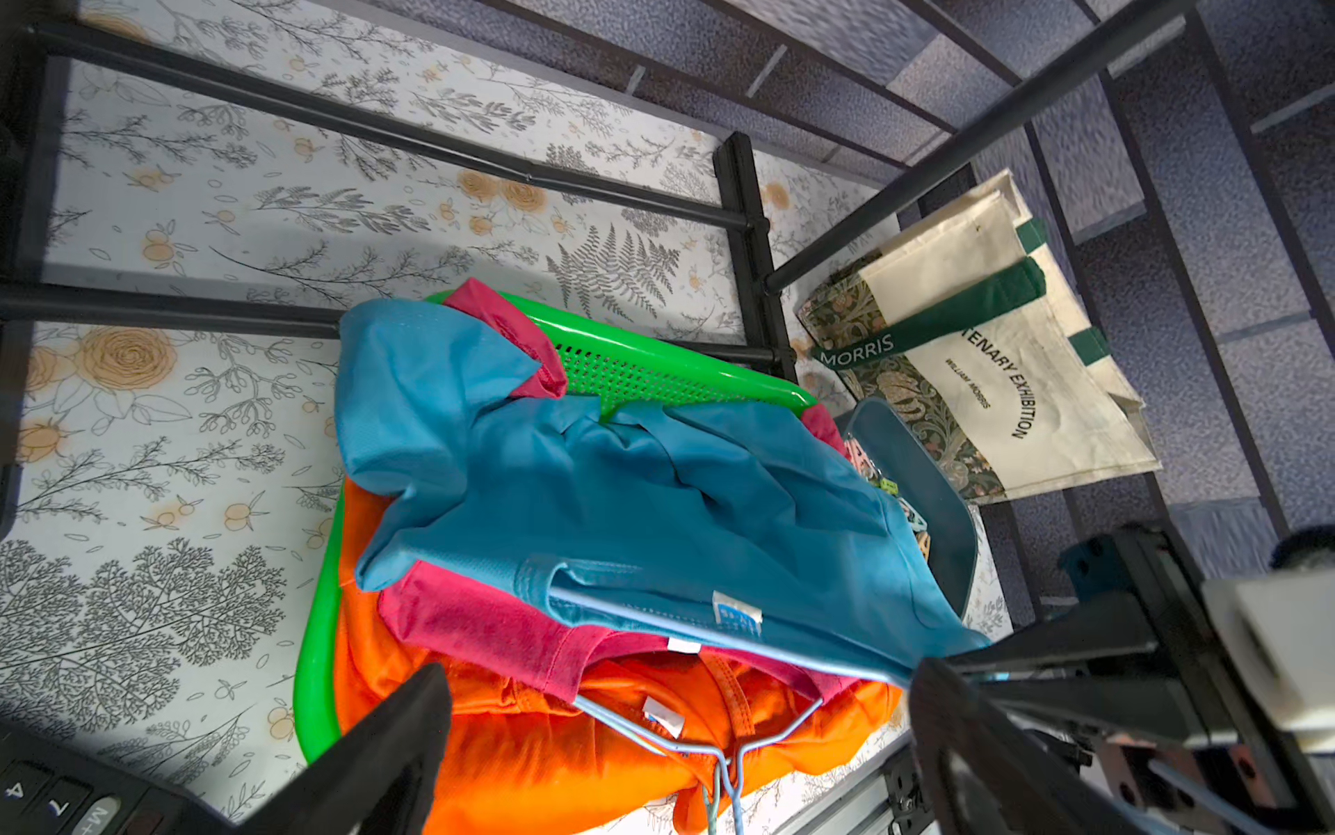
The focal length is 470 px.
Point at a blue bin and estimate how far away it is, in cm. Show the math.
Pixel: (873, 424)
Opposite edges: (861, 402), (972, 578)
Apparent size = √((972 - 861)² + (578 - 402)²) = 208 px
Physical size ≈ 24.0 cm
Depth = focal length × physical size / apparent size = 470 × 24.0 / 208 = 54.2 cm
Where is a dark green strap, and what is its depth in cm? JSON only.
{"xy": [1017, 285], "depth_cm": 45.0}
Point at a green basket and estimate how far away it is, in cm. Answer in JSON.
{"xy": [623, 367], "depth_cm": 36.1}
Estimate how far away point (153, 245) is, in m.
0.293
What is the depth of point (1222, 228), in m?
0.555
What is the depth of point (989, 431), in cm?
56.5
